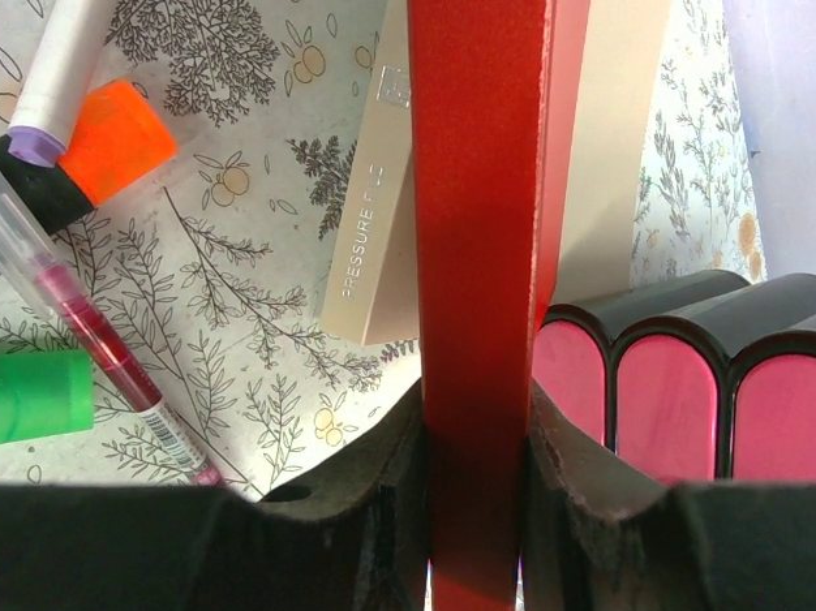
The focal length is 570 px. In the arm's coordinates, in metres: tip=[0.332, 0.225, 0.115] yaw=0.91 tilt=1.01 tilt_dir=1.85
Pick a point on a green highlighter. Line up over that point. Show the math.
Green highlighter: pixel (1, 397)
Spot straight below the gripper: (289, 340)
Error right in the image ≈ -0.093 m
Error up in the image ≈ -0.004 m
Image right, in the arm's axes = (cos(yaw), sin(yaw)) = (cos(0.91), sin(0.91)) = (0.614, 0.790)
Image up, in the arm's axes = (-sin(yaw), cos(yaw)) = (-0.790, 0.614)
Move = error right × image right + error up × image up = -0.093 × (0.614, 0.790) + (-0.004) × (-0.790, 0.614) = (-0.054, -0.076) m
Target = tip + move = (0.332, 0.225) + (-0.054, -0.076) = (0.278, 0.149) m
Distance to move = √((-0.054)² + (-0.076)²) = 0.093 m
Lined up before the move (within 0.02 m)? 0.093 ≥ 0.02, so no
